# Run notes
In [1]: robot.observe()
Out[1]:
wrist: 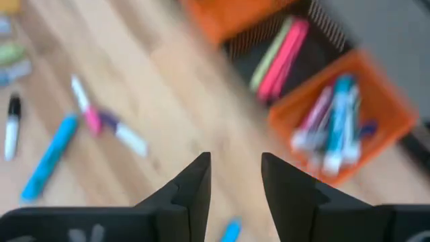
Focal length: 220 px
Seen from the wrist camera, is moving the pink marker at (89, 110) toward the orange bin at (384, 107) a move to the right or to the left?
right

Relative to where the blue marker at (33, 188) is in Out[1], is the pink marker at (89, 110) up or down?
up

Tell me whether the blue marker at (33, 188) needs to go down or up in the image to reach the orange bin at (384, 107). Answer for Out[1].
up

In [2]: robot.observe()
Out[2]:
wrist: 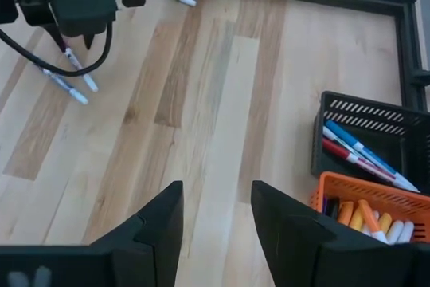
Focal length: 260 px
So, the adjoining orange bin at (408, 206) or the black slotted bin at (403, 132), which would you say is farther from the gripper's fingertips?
black slotted bin

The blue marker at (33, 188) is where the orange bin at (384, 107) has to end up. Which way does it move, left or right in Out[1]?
left

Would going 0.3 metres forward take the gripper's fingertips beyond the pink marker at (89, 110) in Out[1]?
Yep

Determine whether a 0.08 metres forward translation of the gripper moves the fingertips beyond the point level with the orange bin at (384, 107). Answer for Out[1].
Nope

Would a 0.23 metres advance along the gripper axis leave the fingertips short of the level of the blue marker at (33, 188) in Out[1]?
Nope

